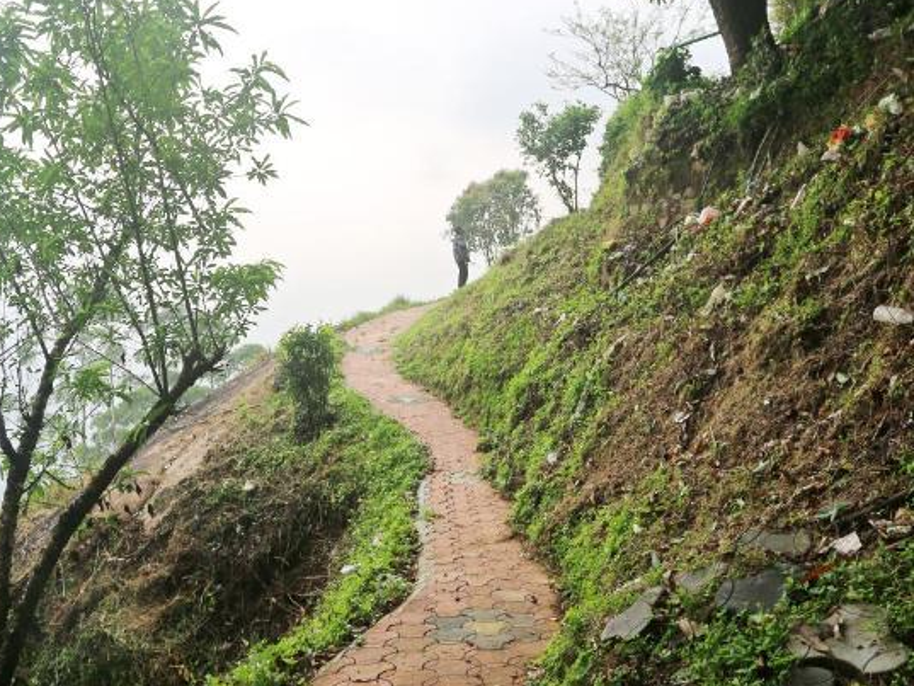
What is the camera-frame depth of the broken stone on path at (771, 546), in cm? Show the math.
Opposite edges: (738, 543), (812, 545)
Physical size across the view ≈ 36.9 cm
Apparent size = √((812 - 738)² + (545 - 543)²) = 74 px
Focal length ≈ 660 px
Distance from the camera = focal length · physical size / apparent size = 660 · 36.9 / 74 = 329.1 cm
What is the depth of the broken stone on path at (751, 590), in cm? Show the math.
Opposite edges: (715, 602), (787, 584)
Physical size across the view ≈ 34.2 cm
Apparent size = √((787 - 715)² + (602 - 584)²) = 74 px
Distance from the camera = focal length · physical size / apparent size = 660 · 34.2 / 74 = 305.0 cm
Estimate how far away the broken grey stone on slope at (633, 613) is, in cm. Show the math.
Opposite edges: (600, 638), (663, 591)
Physical size across the view ≈ 41.4 cm
Apparent size = √((663 - 600)² + (638 - 591)²) = 79 px
Distance from the camera = focal length · physical size / apparent size = 660 · 41.4 / 79 = 345.9 cm
